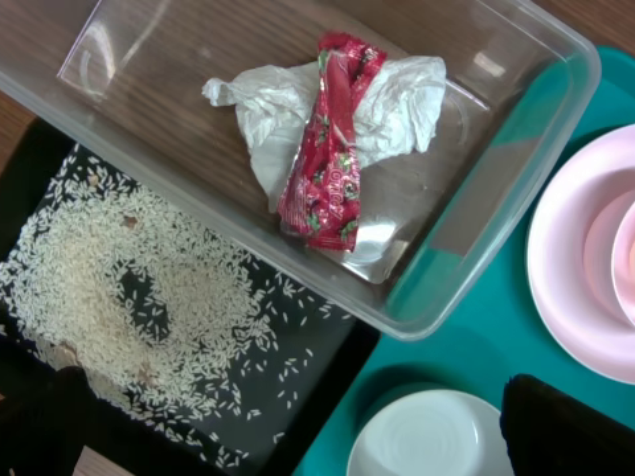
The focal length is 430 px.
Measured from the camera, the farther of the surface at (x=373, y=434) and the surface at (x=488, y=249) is the surface at (x=373, y=434).
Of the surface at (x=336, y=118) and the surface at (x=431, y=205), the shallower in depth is the surface at (x=336, y=118).
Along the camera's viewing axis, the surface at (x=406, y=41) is 0.320 m out.
